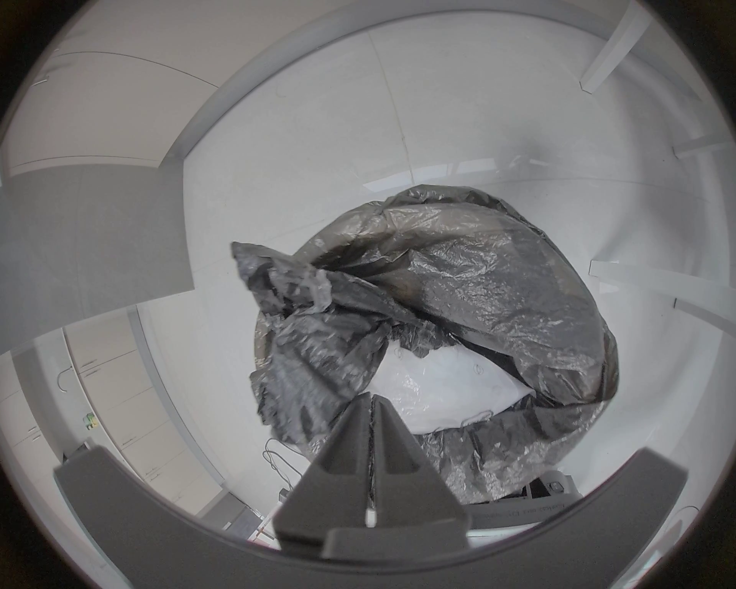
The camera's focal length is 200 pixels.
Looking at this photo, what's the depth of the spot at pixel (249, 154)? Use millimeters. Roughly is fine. 388 mm
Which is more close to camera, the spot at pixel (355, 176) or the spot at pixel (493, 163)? the spot at pixel (493, 163)
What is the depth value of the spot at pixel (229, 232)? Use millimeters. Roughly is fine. 459 mm
